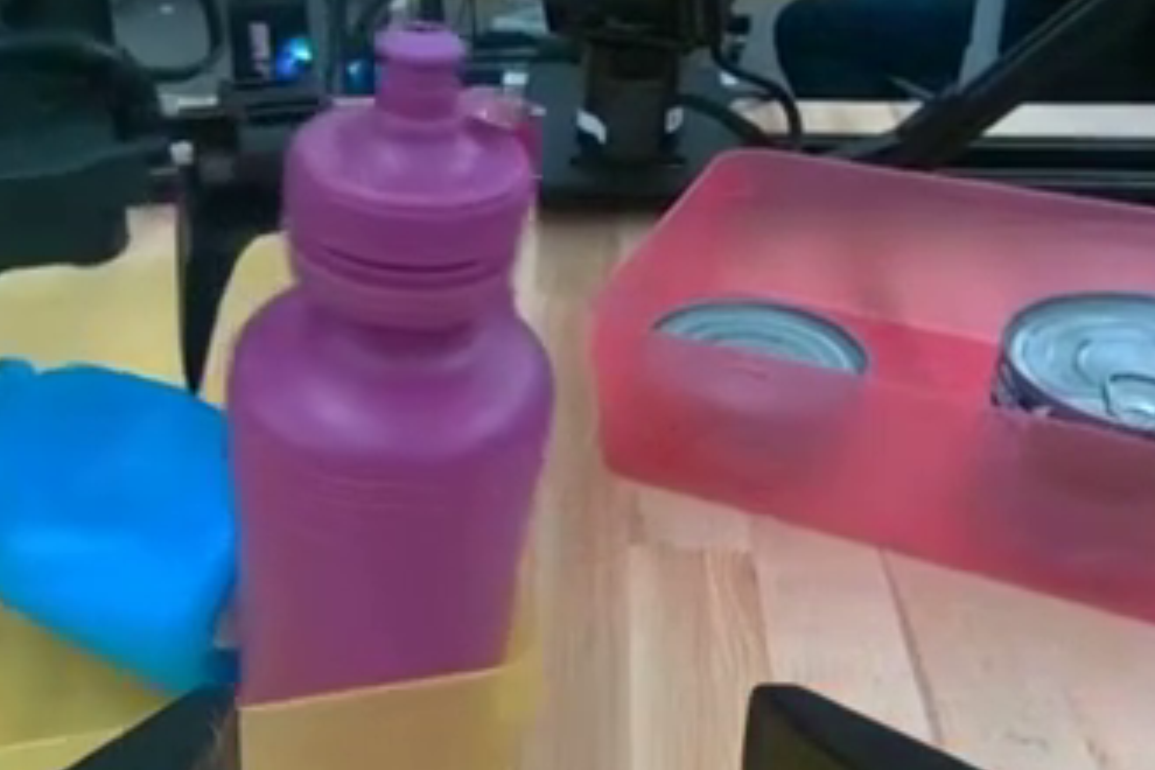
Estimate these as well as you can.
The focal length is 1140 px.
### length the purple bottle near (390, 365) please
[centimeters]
13.5

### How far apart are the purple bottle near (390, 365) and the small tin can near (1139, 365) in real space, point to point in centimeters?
27.6

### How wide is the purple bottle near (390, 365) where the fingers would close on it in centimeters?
6.9

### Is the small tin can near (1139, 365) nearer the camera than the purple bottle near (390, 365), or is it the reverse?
purple bottle

